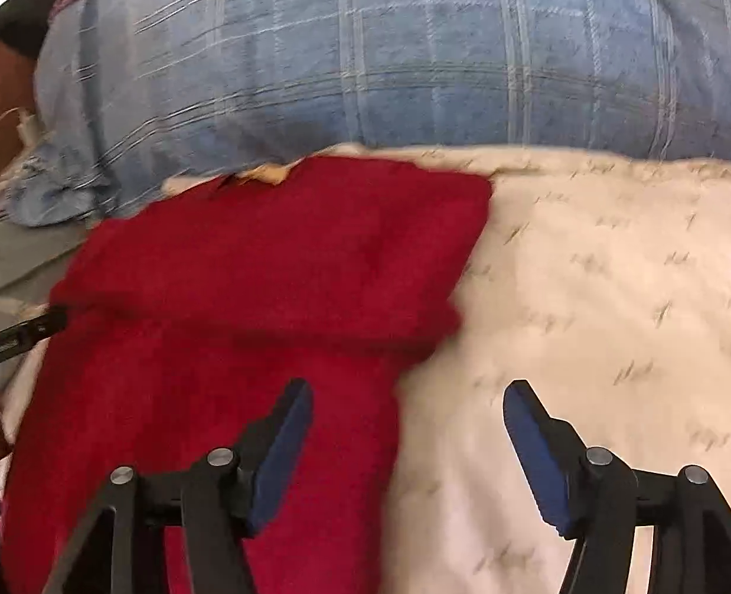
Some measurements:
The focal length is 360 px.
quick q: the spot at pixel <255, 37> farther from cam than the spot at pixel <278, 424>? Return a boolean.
true
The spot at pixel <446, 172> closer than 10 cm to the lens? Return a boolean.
false
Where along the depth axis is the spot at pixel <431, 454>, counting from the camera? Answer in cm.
It's about 13.4 cm away.
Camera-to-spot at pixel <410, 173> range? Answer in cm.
It's roughly 24.9 cm from the lens.
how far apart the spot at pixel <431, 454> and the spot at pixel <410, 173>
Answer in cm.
About 19.0 cm, straight-line.
